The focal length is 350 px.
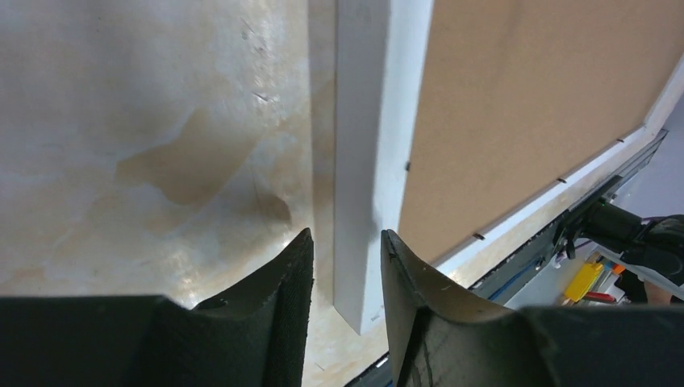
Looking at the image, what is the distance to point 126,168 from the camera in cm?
9.9

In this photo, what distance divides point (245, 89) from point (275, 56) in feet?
0.046

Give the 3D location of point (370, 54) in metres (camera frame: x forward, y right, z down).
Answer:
(0.114, 0.007, -0.046)

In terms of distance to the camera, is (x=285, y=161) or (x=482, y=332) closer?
(x=482, y=332)

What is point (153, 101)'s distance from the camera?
0.312ft

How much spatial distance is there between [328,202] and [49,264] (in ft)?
0.331

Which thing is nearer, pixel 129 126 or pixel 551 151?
pixel 129 126

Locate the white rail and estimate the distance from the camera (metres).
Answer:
[363, 121], 0.129 metres

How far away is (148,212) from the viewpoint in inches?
4.34

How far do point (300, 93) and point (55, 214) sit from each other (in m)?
0.081

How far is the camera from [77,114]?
0.086m

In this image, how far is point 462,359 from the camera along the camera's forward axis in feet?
0.175

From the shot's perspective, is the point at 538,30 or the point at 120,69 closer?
the point at 120,69

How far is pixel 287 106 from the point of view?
12.3 centimetres

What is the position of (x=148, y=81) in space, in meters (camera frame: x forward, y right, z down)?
(0.092, -0.053, -0.030)

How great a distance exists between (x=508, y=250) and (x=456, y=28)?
30.7 centimetres

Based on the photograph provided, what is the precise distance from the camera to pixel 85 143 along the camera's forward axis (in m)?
0.090

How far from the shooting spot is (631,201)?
767mm
